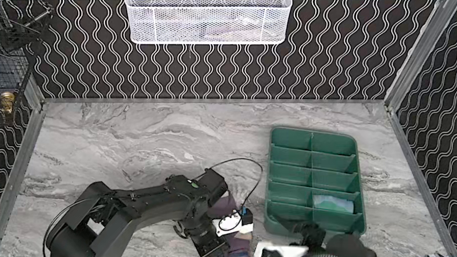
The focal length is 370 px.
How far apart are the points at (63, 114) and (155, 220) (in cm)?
71.9
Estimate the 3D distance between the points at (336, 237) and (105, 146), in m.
0.735
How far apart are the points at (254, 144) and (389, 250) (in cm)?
44.3
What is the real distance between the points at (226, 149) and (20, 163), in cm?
62.4
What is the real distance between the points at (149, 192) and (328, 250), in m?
0.303
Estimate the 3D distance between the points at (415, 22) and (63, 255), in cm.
107.8
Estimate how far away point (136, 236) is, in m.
0.931
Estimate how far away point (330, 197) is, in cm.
94.1
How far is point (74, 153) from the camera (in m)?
1.099
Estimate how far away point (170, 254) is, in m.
0.908
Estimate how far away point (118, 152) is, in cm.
110.1
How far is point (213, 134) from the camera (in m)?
1.146
